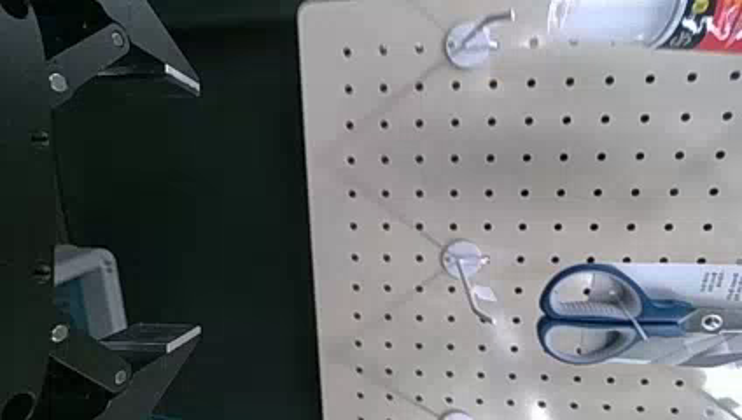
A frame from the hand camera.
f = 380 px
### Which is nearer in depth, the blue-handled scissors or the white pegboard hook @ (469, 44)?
The blue-handled scissors.

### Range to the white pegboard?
Approx. 322 millimeters.

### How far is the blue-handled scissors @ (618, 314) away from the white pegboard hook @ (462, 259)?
Approx. 122 millimeters.

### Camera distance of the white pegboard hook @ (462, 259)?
Approx. 328 millimeters.

